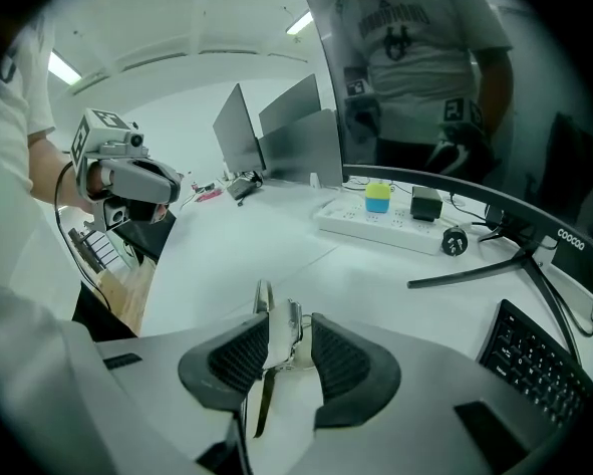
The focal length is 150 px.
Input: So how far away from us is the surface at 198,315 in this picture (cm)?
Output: 17.7
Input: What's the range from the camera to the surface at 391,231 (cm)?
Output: 21.6
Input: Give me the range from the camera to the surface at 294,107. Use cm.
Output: 63.5
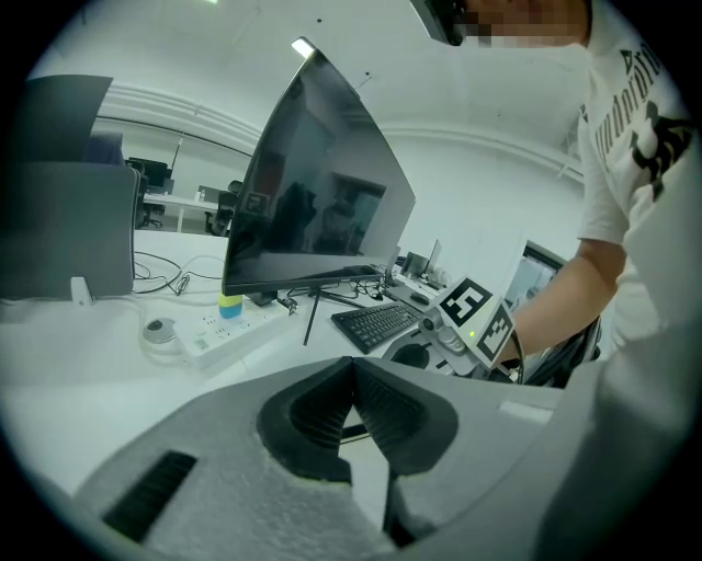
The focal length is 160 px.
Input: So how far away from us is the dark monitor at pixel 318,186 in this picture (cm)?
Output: 24.2
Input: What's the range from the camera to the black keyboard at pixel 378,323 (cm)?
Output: 48.4
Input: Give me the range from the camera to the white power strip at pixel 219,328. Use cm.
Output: 22.9
